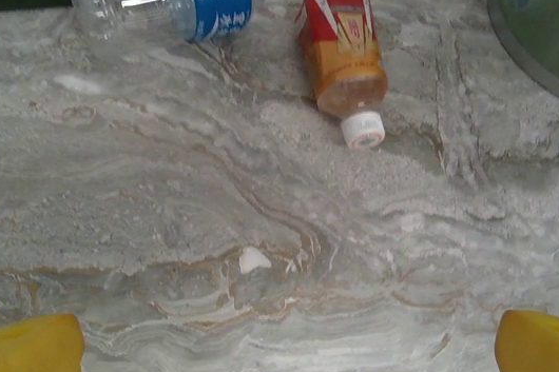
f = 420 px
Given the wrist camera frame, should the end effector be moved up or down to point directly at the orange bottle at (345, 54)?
up

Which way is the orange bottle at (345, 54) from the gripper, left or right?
right

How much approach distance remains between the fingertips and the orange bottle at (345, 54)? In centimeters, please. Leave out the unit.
24.7

